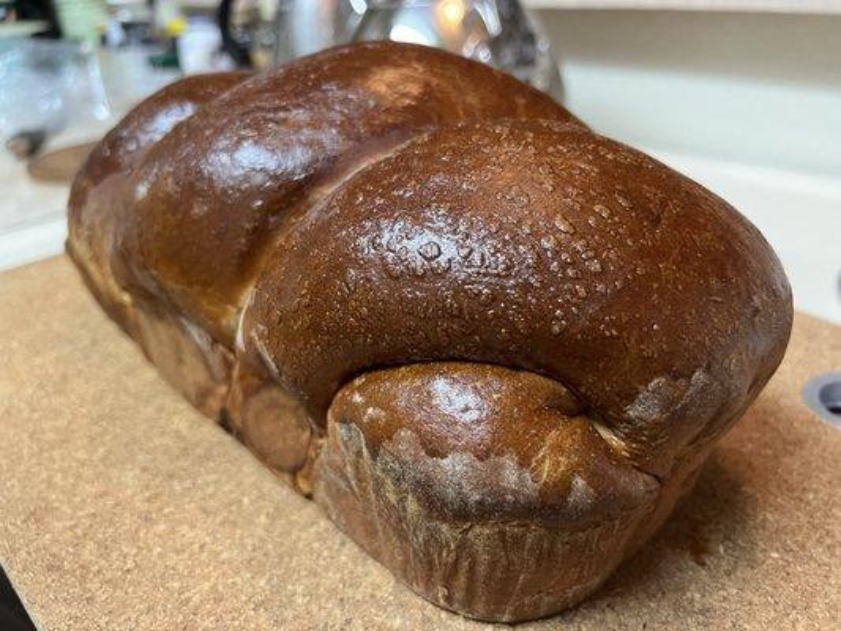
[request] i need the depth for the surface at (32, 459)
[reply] That's 48.1 centimeters.
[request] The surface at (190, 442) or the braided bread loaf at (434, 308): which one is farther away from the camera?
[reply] The farther one is the surface at (190, 442).
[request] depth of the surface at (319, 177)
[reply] 42.4 centimeters or so.
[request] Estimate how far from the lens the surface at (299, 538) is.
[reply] Estimated at 43.0 centimeters.
